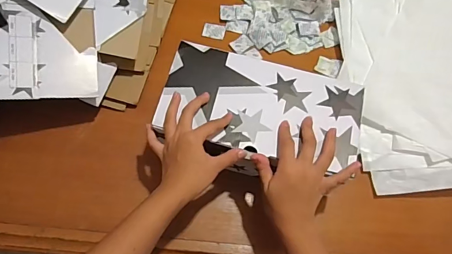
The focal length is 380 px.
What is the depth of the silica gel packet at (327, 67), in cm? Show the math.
Edge pixels: (316, 62), (340, 70)
Physical span: about 4.4 cm
Apparent span = sqrt((340 - 316)^2 + (70 - 62)^2) = 25 px
Depth = focal length * physical span / apparent span = 380 * 4.4 / 25 = 66.9 cm
